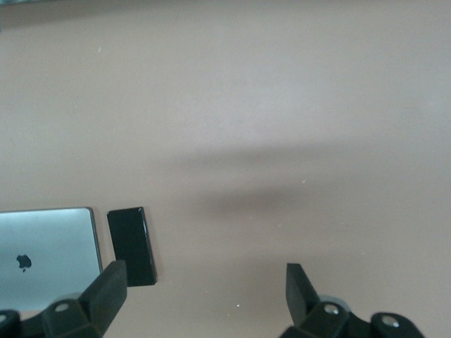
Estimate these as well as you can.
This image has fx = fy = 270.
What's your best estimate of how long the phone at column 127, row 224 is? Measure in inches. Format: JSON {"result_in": 6.2}
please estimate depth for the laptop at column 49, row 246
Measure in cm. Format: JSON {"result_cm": 53.6}
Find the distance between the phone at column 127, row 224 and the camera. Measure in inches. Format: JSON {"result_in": 20.5}
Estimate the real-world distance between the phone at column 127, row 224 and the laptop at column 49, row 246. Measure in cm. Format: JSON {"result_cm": 16.9}
